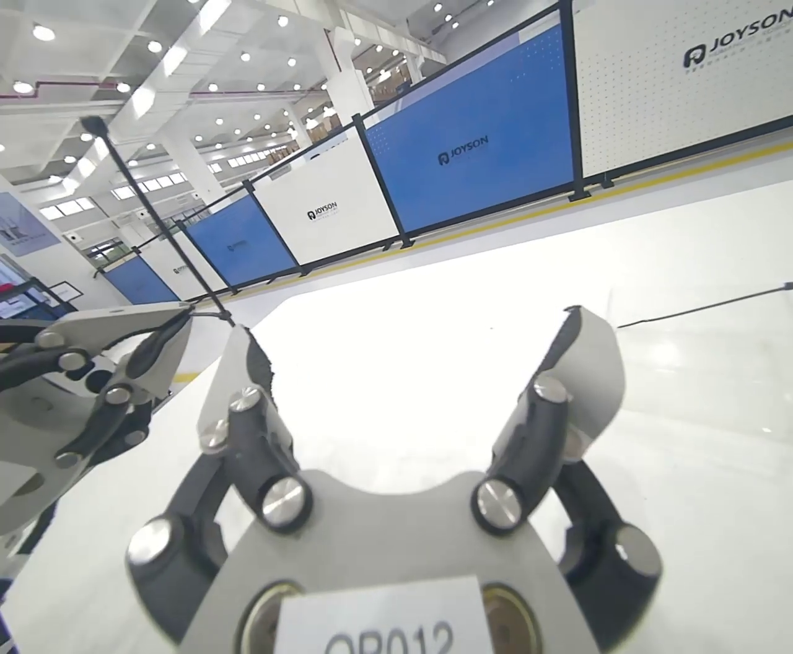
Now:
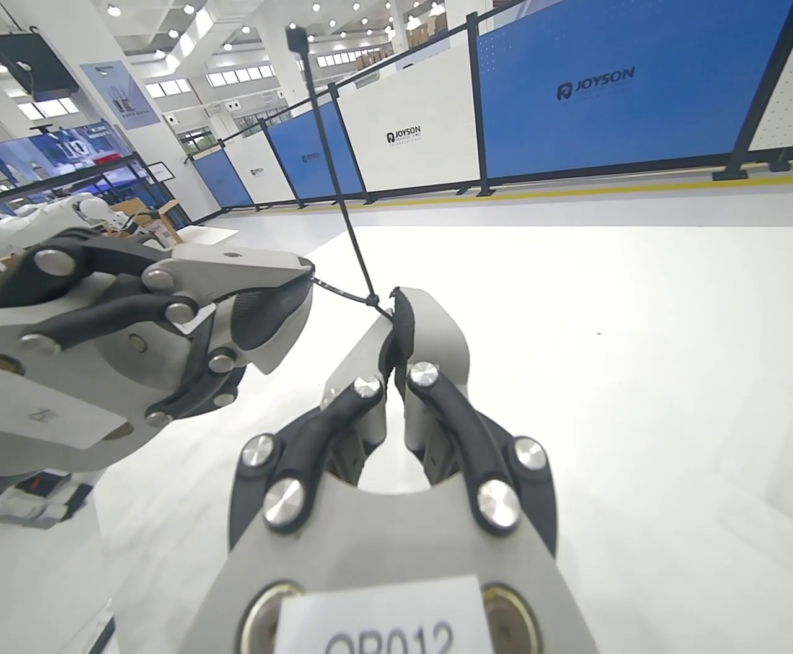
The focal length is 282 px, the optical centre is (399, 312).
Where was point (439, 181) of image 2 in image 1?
[364, 243]
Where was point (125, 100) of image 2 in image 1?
[14, 228]
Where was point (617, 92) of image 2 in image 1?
[482, 153]
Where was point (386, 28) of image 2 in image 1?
[289, 130]
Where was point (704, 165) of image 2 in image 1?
[560, 192]
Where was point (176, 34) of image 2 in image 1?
[73, 160]
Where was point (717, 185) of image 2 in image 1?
[572, 205]
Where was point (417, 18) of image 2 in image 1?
[314, 120]
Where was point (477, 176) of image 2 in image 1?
[396, 232]
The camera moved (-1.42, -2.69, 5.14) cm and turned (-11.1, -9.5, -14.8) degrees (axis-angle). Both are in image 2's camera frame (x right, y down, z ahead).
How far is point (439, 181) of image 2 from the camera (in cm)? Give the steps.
In image 1: (364, 243)
Lens distortion: small
Corrected for the turn = (364, 243) rotated by (11.1, 9.5, 14.8) degrees = (437, 181)
Shift in x = 437 - 439 = -2 px, too small to triangulate
Depth ≈ 257.7 cm
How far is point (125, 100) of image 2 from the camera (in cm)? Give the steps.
In image 1: (14, 228)
Lens distortion: too large to triangulate
Depth ≈ 353.9 cm
